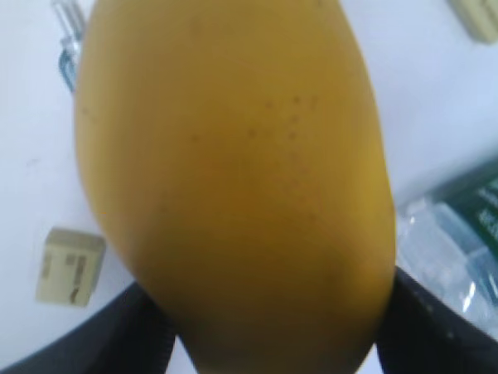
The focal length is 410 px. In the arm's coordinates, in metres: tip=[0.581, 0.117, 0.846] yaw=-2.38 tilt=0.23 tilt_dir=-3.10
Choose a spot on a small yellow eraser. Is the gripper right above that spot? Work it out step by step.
Small yellow eraser: pixel (72, 259)
Spot straight below the gripper: (273, 291)
Error right in the picture ≈ -0.072 m
Error up in the picture ≈ -0.021 m (measured in the arm's xy plane; from this camera angle, the point appears above the landing spot)
Picture right, in the arm's axes = (cos(yaw), sin(yaw)) = (cos(-2.38), sin(-2.38)) = (-0.724, -0.690)
Picture up, in the arm's axes = (-sin(yaw), cos(yaw)) = (0.690, -0.724)
Move = error right * picture right + error up * picture up = -0.072 * (-0.724, -0.690) + (-0.021) * (0.690, -0.724) = (0.038, 0.065) m
Goal = tip + move = (0.581, 0.117) + (0.038, 0.065) = (0.619, 0.182) m
Distance to move = sqrt(0.038^2 + 0.065^2) = 0.075 m
Lined up (within 0.02 m)? 0.075 >= 0.02, so no
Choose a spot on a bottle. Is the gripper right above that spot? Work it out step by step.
Bottle: pixel (465, 245)
Spot straight below the gripper: (273, 291)
Error right in the picture ≈ 0.079 m
Error up in the picture ≈ -0.010 m (measured in the arm's xy plane; from this camera angle, the point appears above the landing spot)
Picture right, in the arm's axes = (cos(yaw), sin(yaw)) = (cos(-2.38), sin(-2.38)) = (-0.724, -0.690)
Picture up, in the arm's axes = (-sin(yaw), cos(yaw)) = (0.690, -0.724)
Move = error right * picture right + error up * picture up = 0.079 * (-0.724, -0.690) + (-0.010) * (0.690, -0.724) = (-0.064, -0.047) m
Goal = tip + move = (0.581, 0.117) + (-0.064, -0.047) = (0.517, 0.070) m
Distance to move = sqrt((-0.064)^2 + (-0.047)^2) = 0.079 m
Lined up (within 0.02 m)? 0.079 >= 0.02, so no
